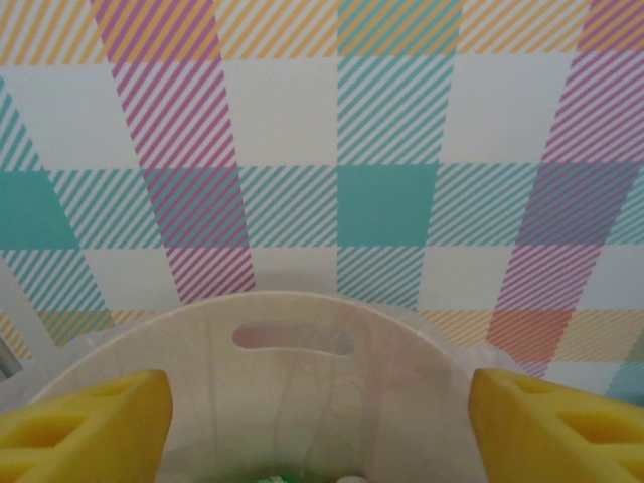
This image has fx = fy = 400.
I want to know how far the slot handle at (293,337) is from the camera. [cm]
29.5 cm.
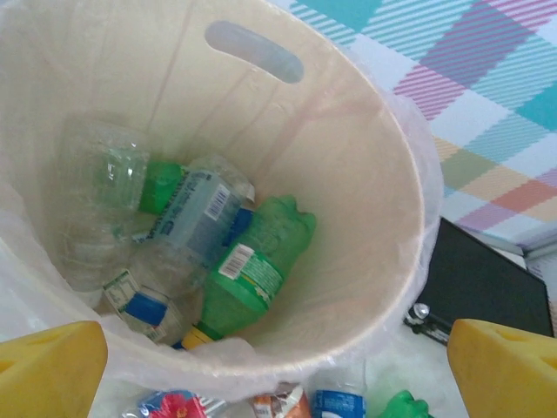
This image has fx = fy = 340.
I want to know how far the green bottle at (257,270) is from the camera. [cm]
29.3 cm.
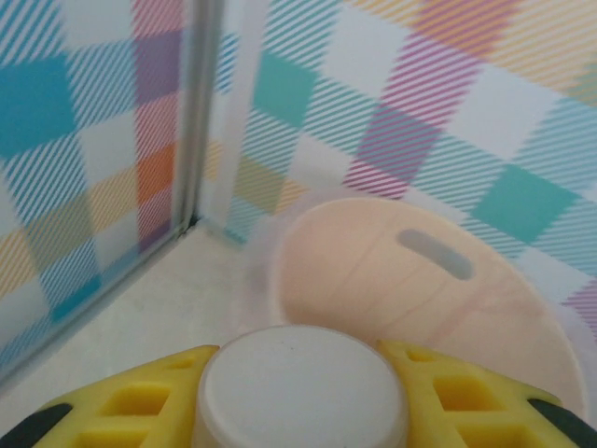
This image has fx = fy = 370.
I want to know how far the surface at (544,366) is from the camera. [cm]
31.1 cm.
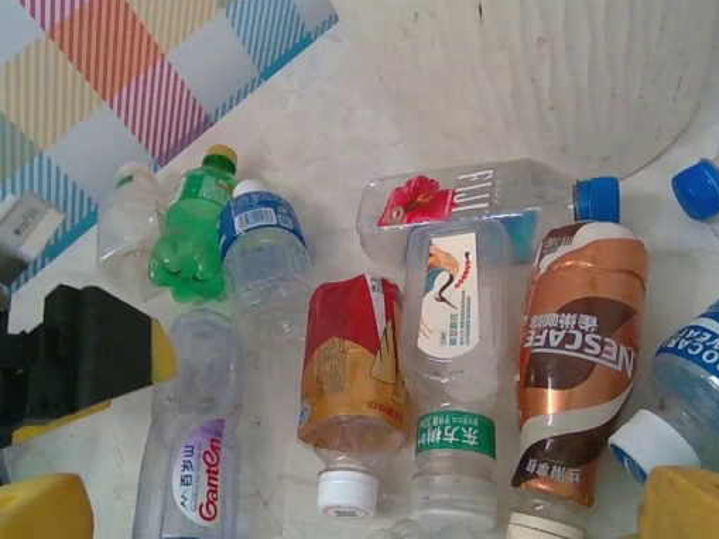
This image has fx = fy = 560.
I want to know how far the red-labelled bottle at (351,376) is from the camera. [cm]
29.0 cm.
